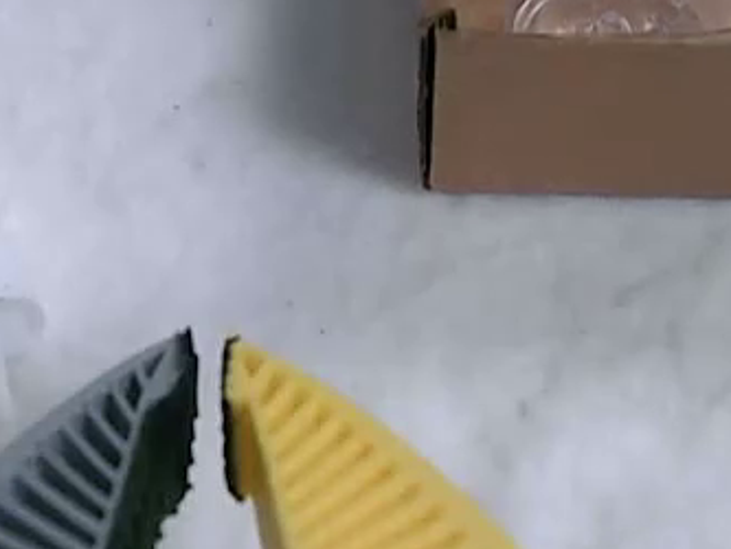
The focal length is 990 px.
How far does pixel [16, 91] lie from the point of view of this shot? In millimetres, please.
196 millimetres
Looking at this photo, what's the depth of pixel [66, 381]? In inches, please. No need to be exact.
7 inches
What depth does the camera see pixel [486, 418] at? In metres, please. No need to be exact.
0.16 metres
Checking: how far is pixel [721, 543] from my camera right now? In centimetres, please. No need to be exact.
16 centimetres
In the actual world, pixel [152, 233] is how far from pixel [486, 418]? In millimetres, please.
68 millimetres
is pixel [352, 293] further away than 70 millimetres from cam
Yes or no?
Yes
